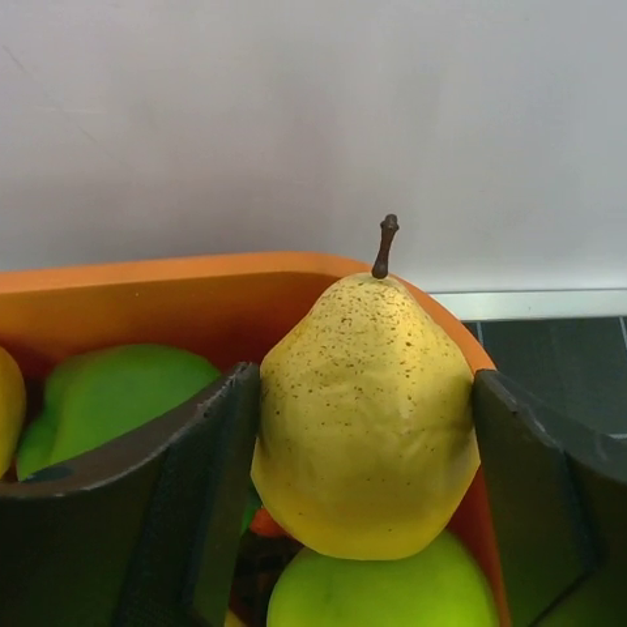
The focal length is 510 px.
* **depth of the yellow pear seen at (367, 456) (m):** 0.120
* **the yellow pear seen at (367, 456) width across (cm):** 6.2
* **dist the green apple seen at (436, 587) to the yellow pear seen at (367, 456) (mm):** 62
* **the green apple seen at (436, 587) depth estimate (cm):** 15.4
